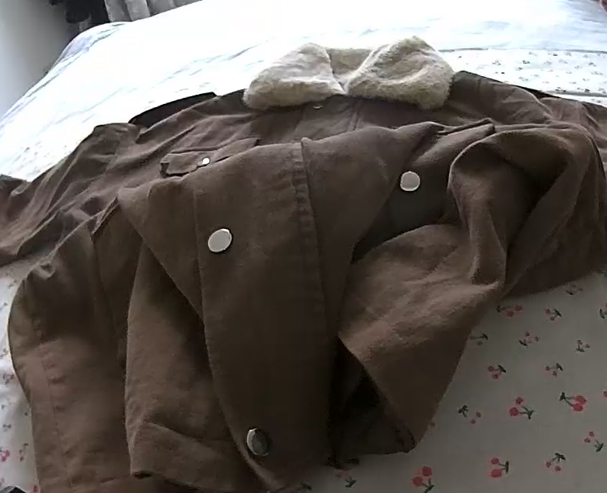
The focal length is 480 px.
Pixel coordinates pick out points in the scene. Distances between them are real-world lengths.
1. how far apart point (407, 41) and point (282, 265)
454 millimetres.
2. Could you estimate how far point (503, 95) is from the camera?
499 millimetres.
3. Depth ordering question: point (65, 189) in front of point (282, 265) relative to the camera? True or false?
False.
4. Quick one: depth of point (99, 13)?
2124 millimetres.
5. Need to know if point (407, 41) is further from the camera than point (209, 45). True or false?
False.
